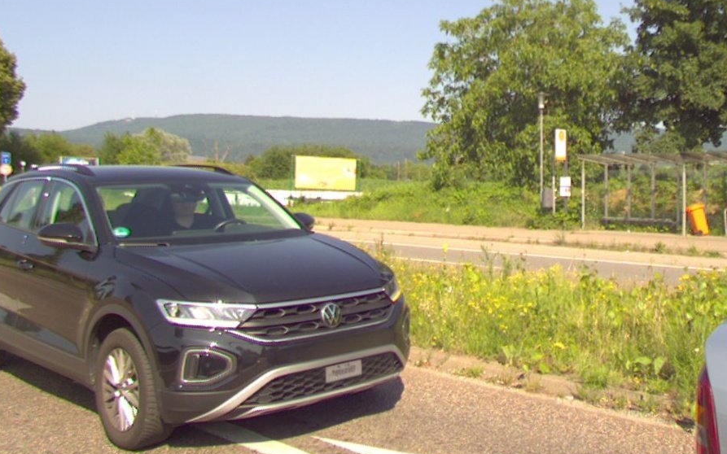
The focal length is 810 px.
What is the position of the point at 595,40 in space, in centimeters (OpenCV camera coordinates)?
(1053, -819, 3526)

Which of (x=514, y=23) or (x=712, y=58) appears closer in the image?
(x=712, y=58)

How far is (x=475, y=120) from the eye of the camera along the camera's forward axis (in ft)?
109

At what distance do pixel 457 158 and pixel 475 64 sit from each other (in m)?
4.21

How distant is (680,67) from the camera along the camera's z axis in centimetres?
2976

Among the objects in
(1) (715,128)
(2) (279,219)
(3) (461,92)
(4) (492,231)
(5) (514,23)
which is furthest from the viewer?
(3) (461,92)

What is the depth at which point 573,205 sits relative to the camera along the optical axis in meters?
31.4

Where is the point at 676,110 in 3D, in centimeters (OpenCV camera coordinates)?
(1279, -458, 3148)

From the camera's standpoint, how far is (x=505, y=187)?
3372 cm

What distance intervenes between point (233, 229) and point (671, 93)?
2751cm

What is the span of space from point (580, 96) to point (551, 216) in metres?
7.75

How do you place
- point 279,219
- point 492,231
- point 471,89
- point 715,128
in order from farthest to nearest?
point 471,89
point 715,128
point 492,231
point 279,219

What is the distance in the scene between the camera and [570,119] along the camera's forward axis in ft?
107

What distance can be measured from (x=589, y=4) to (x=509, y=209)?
9.91 meters

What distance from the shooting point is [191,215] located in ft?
21.6

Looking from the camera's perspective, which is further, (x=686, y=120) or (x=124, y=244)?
(x=686, y=120)

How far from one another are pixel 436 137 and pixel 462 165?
1.84 meters

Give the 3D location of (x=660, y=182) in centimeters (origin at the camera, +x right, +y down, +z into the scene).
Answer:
(1190, -166, 3112)

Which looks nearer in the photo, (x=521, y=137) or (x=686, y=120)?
(x=686, y=120)

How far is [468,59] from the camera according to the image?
130ft

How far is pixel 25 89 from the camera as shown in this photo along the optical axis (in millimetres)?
78083

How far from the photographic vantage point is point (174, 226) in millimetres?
6430

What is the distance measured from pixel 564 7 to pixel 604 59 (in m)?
2.76
